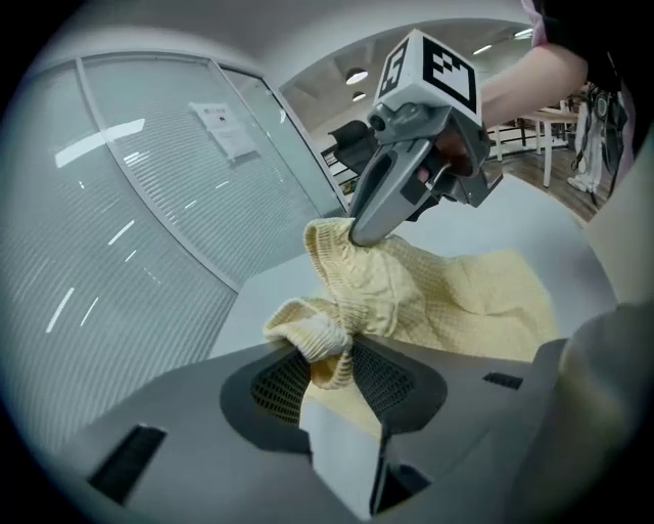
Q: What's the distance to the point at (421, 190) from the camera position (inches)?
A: 4 inches
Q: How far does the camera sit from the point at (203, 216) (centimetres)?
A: 55 centimetres
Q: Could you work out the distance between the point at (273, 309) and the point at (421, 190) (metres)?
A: 0.39 metres
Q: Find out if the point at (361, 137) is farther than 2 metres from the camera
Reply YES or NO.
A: NO
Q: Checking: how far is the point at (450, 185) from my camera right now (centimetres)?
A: 13 centimetres
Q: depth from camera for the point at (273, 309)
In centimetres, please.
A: 38 centimetres
